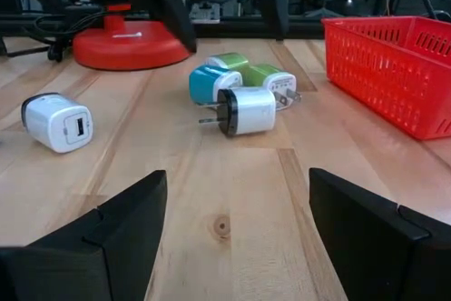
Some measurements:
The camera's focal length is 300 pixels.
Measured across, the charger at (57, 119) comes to 1.2 inches.
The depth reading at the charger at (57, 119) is 6.9 inches.
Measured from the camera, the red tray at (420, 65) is 7.3 inches away.
